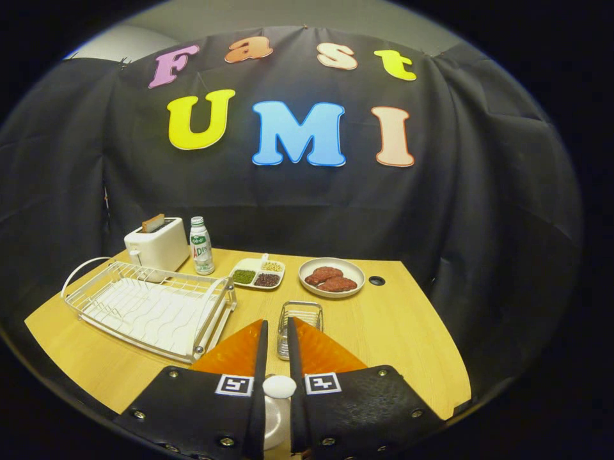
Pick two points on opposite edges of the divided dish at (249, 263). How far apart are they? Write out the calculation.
Real span ~ 16.3 cm
Opposite edges: (233, 269), (284, 274)
Apparent span = sqrt((284 - 233)**2 + (274 - 269)**2) = 51 px
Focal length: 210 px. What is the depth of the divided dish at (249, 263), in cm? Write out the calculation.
Distance from the camera = focal length * real span / apparent span = 210 * 16.3 / 51 = 67.1 cm
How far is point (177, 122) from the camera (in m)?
0.668
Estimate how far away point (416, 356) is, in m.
0.297
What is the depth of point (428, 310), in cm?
43.5
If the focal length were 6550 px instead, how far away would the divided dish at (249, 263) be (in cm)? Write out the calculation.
Distance from the camera = focal length * real span / apparent span = 6550 * 16.3 / 51 = 2093.4 cm
